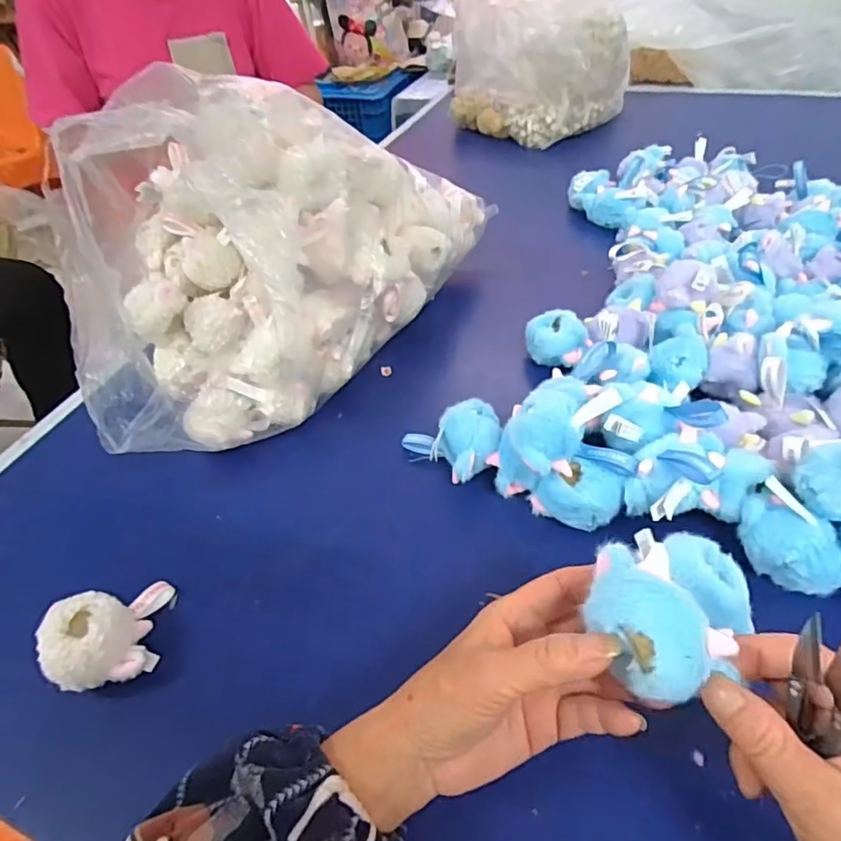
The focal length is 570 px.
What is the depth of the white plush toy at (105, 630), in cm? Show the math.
Opposite edges: (37, 657), (160, 657)
Physical span ≈ 7.8 cm
Apparent span = 160 - 37 = 123 px
Depth = focal length · physical span / apparent span = 570 · 7.8 / 123 = 36.1 cm
